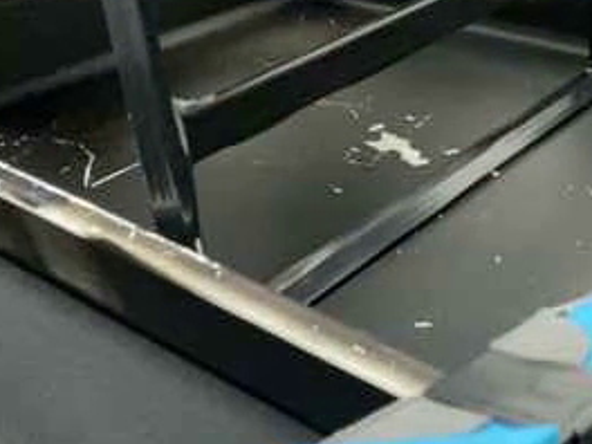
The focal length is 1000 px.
depth of pixel (108, 189) (centimeters): 37.3
depth of pixel (223, 167) (centimeters): 37.9
depth of pixel (23, 386) (centimeters): 28.0
depth of pixel (140, 375) (centimeters): 27.7
depth of pixel (1, 140) (centimeters): 42.1
depth of pixel (350, 377) (centimeters): 20.2
real distance pixel (140, 375) to pixel (158, 290) (centimeters): 3.3
